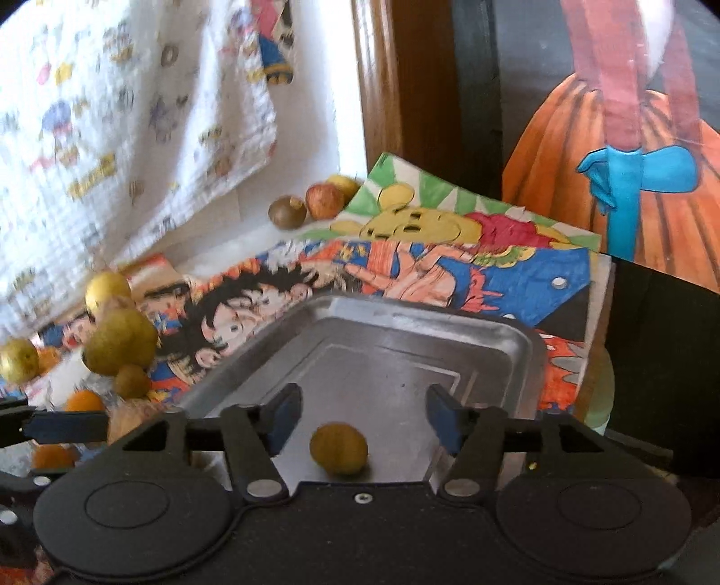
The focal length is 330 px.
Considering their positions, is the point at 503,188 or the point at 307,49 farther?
the point at 503,188

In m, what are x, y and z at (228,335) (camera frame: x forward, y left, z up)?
(0.271, 0.115, -0.021)

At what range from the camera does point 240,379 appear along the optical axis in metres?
0.220

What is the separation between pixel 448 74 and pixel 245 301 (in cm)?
57.1

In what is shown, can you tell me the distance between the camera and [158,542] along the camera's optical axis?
0.118 ft

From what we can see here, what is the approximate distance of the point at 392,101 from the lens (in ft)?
1.497

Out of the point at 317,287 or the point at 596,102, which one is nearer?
the point at 317,287

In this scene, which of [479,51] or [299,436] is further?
[479,51]

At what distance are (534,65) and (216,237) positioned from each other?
24.75 inches

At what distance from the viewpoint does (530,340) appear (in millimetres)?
194

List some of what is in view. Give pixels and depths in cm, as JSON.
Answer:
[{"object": "small round greenish-yellow fruit", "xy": [339, 449], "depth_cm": 14.8}, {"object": "tray", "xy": [405, 356], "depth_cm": 22.5}]

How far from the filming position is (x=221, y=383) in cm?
21.1

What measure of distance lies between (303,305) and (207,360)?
9.2 centimetres

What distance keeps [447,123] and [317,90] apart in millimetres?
255

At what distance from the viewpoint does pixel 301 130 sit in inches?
19.56

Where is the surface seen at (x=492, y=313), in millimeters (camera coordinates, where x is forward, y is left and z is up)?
(233, -94, -2)

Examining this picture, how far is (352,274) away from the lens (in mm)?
325

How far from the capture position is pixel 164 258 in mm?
394
